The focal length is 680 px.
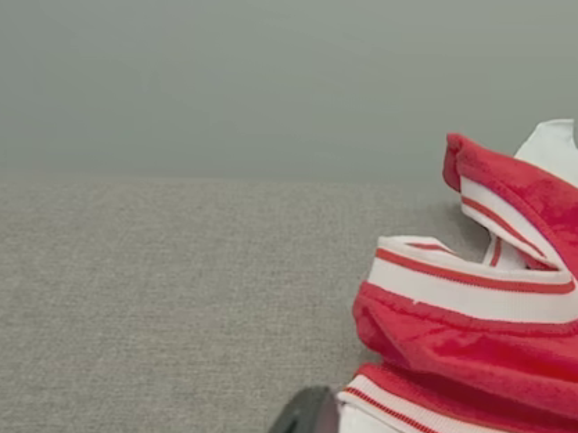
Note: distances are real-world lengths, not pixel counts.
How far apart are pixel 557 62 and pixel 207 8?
31.2 centimetres

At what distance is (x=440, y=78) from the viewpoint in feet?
2.138

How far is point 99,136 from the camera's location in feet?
2.337

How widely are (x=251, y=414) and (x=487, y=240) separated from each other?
0.159m

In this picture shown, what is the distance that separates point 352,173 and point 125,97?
210 mm

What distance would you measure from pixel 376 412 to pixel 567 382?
0.191 ft

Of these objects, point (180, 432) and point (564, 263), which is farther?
point (564, 263)

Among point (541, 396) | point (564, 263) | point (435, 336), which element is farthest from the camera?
point (564, 263)

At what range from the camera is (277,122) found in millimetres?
689

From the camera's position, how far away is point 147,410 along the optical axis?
0.227 m

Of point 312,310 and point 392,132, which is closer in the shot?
point 312,310

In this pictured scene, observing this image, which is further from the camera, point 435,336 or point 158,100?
point 158,100

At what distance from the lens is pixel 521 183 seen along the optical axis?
301 mm

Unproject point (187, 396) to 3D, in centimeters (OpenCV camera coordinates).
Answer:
(-3.2, 5.8, 23.0)

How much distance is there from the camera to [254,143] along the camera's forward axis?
700mm

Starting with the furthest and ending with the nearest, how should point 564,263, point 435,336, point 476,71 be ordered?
point 476,71 > point 564,263 > point 435,336

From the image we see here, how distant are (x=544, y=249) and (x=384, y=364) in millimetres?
99

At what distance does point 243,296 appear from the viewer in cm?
28.4

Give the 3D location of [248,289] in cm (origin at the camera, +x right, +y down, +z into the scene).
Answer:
(-1.5, 3.0, 29.0)

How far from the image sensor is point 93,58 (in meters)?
0.679

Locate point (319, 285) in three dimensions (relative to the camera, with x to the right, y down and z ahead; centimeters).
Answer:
(1.2, 2.9, 29.0)

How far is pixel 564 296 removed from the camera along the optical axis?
21.4 cm

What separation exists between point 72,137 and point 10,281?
1.404 feet
